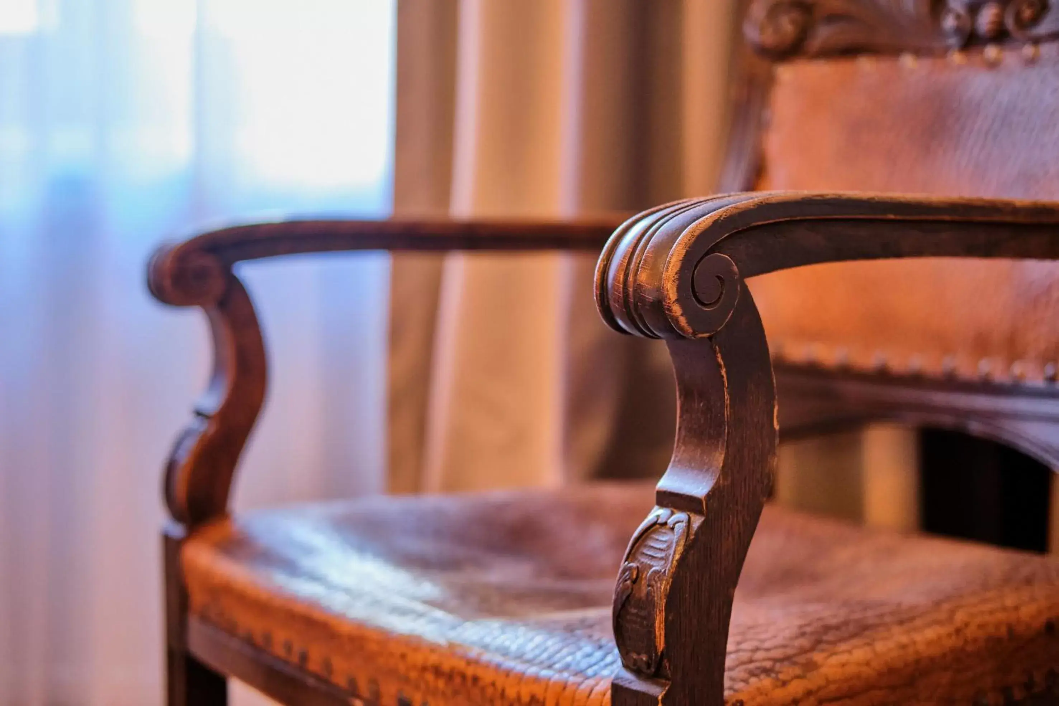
(1) Looking at this photo, what's the depth of the curved chair arm rail near 318,237?
Solution: approximately 1.37 metres
(2) Quick one: depth of the spot at pixel 33,353?
Solution: approximately 1.83 metres
(3) Give the depth of the decorative carved rosette near 647,591 relative to the camera.
Solution: approximately 0.94 metres
(4) Please report the distance between the lens and the spot at pixel 87,138.
Solution: approximately 1.81 metres
(5) Which one's nearer, the spot at pixel 631,114 or the spot at pixel 690,299?
Solution: the spot at pixel 690,299
